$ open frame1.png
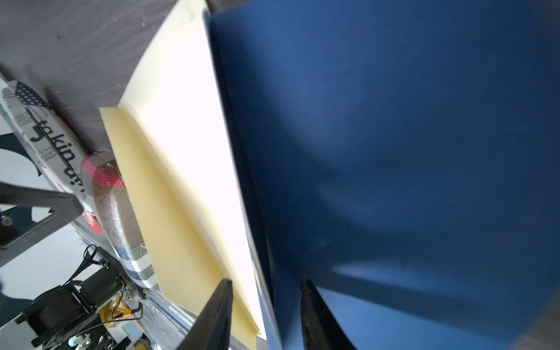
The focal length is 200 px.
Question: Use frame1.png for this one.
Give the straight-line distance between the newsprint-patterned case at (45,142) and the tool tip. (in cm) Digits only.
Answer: 25.6

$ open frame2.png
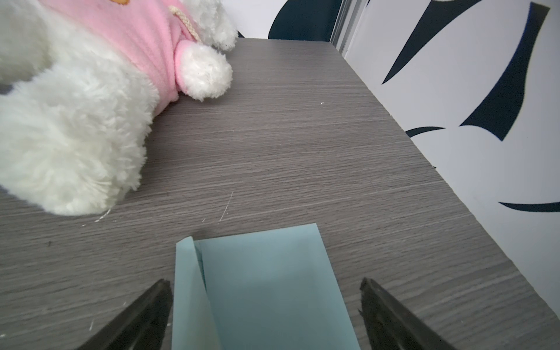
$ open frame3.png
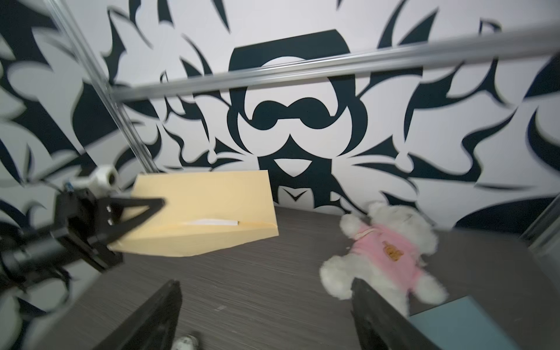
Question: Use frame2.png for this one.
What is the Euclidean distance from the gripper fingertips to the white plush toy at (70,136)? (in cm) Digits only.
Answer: 12.4

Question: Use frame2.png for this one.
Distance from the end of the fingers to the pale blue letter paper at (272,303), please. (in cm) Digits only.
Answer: 4.0

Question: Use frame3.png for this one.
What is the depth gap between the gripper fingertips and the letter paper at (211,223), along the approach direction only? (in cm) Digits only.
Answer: 14.0

